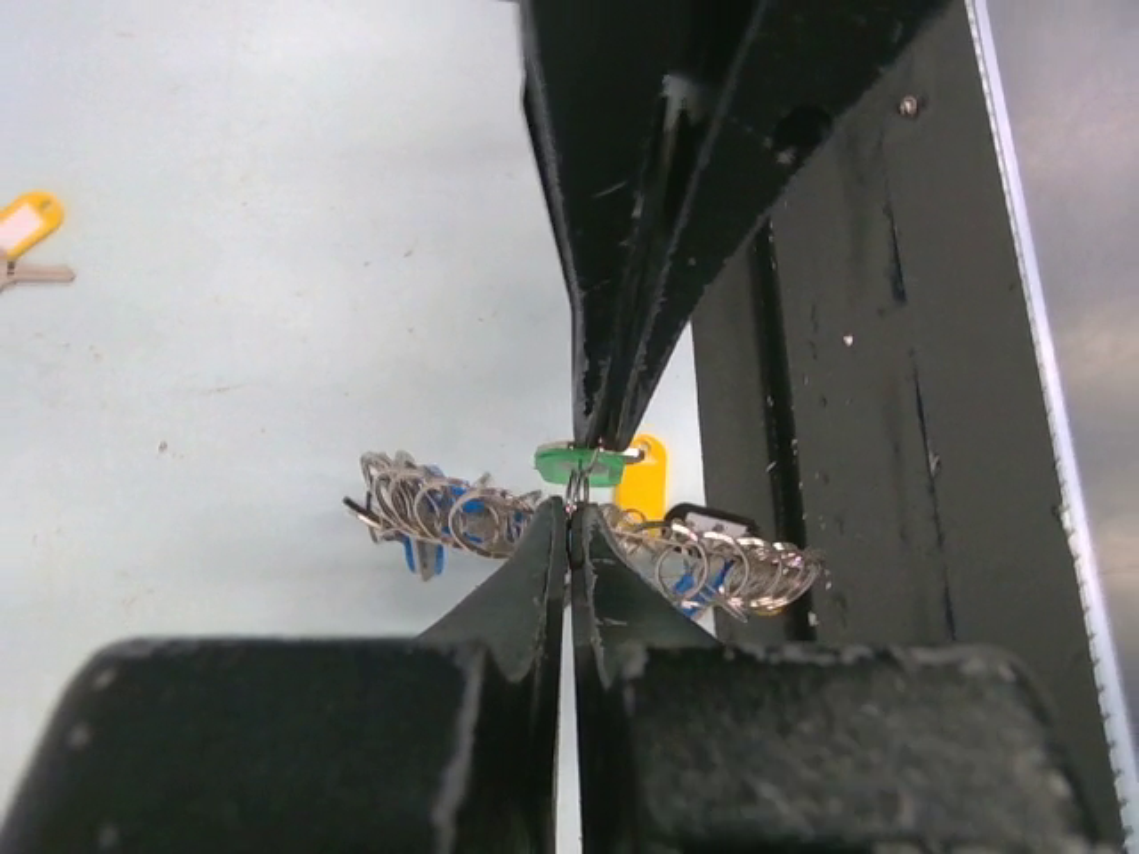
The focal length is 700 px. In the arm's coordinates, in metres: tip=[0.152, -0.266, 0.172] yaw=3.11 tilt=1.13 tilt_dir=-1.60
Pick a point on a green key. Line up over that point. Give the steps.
Green key: at (579, 465)
Where the gripper would land: (577, 564)
Gap right in the image: about 0.003 m
Gap up in the image: about 0.011 m
Image right, in the arm's axes = (cos(yaw), sin(yaw)) = (cos(3.11), sin(3.11)) = (-1.000, 0.032)
Image up, in the arm's axes = (-sin(yaw), cos(yaw)) = (-0.032, -1.000)
Move = gap right * image right + gap up * image up = 0.003 * (-1.000, 0.032) + 0.011 * (-0.032, -1.000) = (-0.003, -0.011) m
New position = tip + move = (0.152, -0.266) + (-0.003, -0.011) = (0.149, -0.277) m
Length of the move = sqrt((-0.003)^2 + (-0.011)^2) = 0.011 m
Lined up before moving (within 0.02 m)? 0.011 < 0.02, so yes
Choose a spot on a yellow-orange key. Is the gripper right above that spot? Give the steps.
Yellow-orange key: at (25, 225)
Where the gripper would land: (577, 564)
Gap right in the image: about -0.272 m
Gap up in the image: about 0.165 m
Image right, in the arm's axes = (cos(yaw), sin(yaw)) = (cos(3.11), sin(3.11)) = (-1.000, 0.032)
Image up, in the arm's axes = (-sin(yaw), cos(yaw)) = (-0.032, -1.000)
Move = gap right * image right + gap up * image up = -0.272 * (-1.000, 0.032) + 0.165 * (-0.032, -1.000) = (0.267, -0.174) m
New position = tip + move = (0.152, -0.266) + (0.267, -0.174) = (0.419, -0.440) m
Length of the move = sqrt(0.267^2 + (-0.174)^2) = 0.319 m
Lined up (within 0.02 m)? 0.319 >= 0.02, so no
